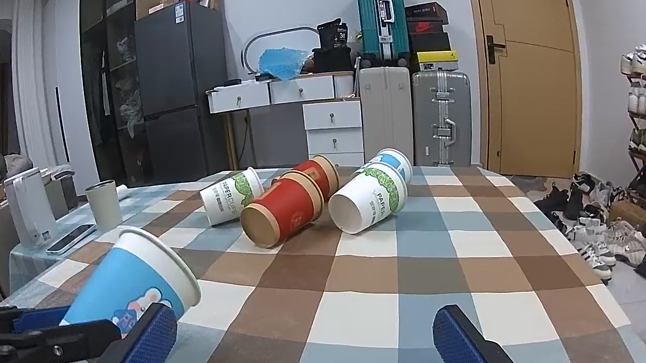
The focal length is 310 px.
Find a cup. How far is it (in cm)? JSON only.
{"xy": [373, 194], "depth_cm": 35.6}
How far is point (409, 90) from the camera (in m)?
1.598
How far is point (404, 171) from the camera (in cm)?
44.8
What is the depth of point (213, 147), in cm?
213.2
